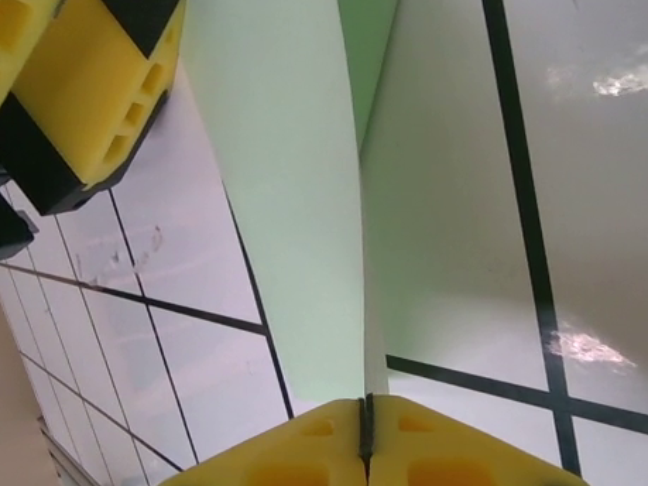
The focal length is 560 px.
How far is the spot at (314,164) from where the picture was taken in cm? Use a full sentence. The spot at (314,164) has a depth from the camera of 13.5 cm.
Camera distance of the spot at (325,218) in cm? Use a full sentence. The scene depth at the spot at (325,218) is 13.8 cm.
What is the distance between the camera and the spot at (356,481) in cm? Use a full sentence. Seen from the camera, the spot at (356,481) lies at a depth of 6.5 cm.
